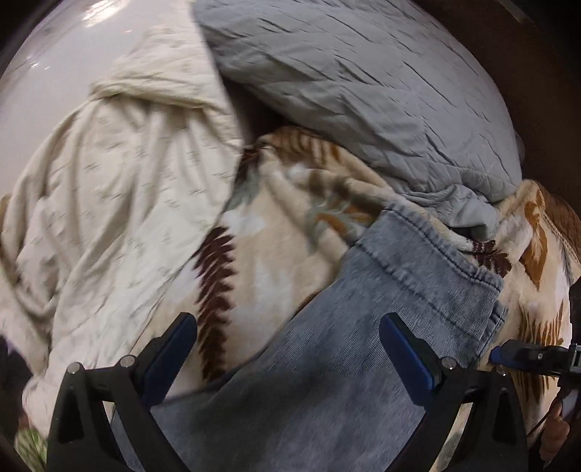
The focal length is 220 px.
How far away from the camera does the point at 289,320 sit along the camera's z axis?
0.220 meters

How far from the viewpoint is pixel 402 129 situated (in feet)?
0.639

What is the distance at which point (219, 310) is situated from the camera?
0.237 m

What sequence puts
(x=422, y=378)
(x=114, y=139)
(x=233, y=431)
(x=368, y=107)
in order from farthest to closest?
(x=114, y=139) > (x=368, y=107) > (x=233, y=431) > (x=422, y=378)

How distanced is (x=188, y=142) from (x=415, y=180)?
0.296 metres

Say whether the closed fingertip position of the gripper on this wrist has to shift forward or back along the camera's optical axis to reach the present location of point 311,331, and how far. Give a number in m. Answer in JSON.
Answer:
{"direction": "forward", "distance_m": 0.056}

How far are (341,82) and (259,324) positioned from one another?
0.287m

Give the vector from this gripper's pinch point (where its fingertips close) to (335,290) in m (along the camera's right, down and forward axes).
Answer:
(0.044, 0.003, 0.066)

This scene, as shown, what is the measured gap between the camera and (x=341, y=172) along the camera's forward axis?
260 millimetres

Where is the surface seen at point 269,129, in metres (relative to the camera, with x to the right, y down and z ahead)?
(-0.028, -0.194, 0.325)

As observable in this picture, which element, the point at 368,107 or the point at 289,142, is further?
the point at 289,142

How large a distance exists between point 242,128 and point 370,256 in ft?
0.870

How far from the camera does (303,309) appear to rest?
0.201 metres

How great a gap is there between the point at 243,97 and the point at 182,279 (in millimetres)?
284

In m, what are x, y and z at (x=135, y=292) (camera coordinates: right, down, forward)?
(-0.198, 0.057, 0.240)

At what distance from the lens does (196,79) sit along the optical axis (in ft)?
0.681

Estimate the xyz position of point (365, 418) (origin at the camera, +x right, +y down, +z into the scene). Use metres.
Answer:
(0.067, 0.143, 0.140)

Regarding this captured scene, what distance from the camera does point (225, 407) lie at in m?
0.164

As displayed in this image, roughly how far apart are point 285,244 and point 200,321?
0.135 m

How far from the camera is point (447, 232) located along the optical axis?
200mm

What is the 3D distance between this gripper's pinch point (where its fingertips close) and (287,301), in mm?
102

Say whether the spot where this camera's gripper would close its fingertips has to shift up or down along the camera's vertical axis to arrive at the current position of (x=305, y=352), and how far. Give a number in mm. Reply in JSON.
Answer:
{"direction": "down", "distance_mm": 55}

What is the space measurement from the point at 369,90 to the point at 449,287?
0.740 ft

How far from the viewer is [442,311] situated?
0.167 metres

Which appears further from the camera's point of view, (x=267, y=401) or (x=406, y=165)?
(x=406, y=165)

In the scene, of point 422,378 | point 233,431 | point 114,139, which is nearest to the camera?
point 422,378

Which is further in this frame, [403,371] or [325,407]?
[325,407]
